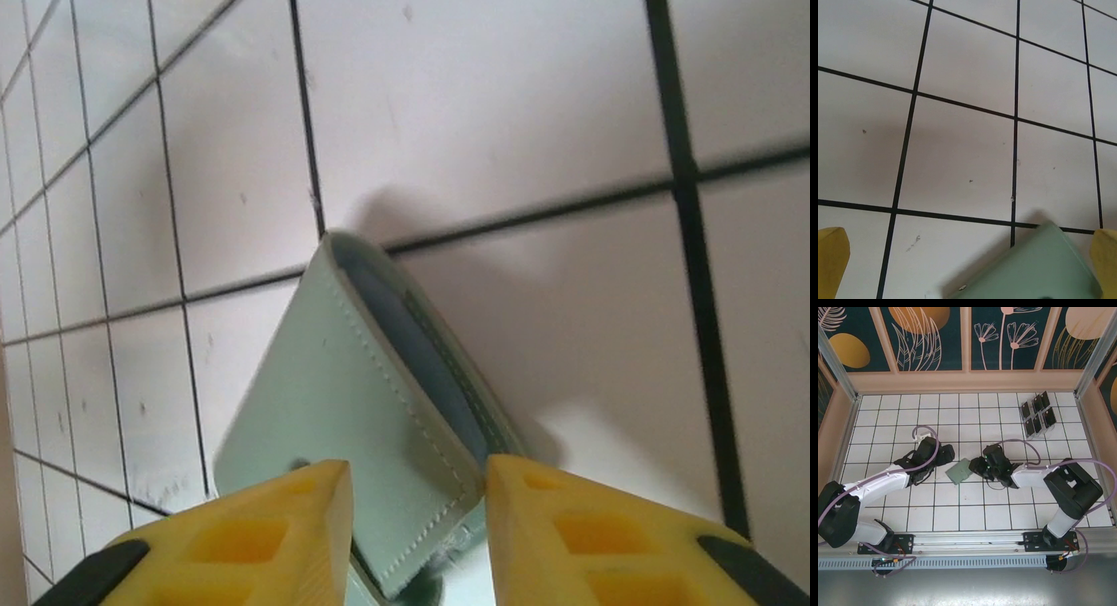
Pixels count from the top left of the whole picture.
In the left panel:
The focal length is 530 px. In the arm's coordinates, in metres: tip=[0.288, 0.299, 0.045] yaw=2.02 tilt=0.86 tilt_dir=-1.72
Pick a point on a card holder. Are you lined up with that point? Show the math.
Card holder: at (339, 420)
Spot straight below the gripper: (441, 475)
Offset right in the image ≈ -0.031 m
Offset up in the image ≈ 0.005 m
Image right, in the arm's axes = (cos(yaw), sin(yaw)) = (cos(2.02), sin(2.02)) = (-0.434, 0.901)
Image up, in the arm's axes = (-sin(yaw), cos(yaw)) = (-0.901, -0.434)
Move = offset right * image right + offset up * image up = -0.031 * (-0.434, 0.901) + 0.005 * (-0.901, -0.434) = (0.009, -0.030) m
Goal = tip + move = (0.288, 0.299) + (0.009, -0.030) = (0.297, 0.269) m
Length of the move = sqrt(0.009^2 + (-0.030)^2) = 0.031 m
Lined up (within 0.02 m)? 0.031 >= 0.02, so no
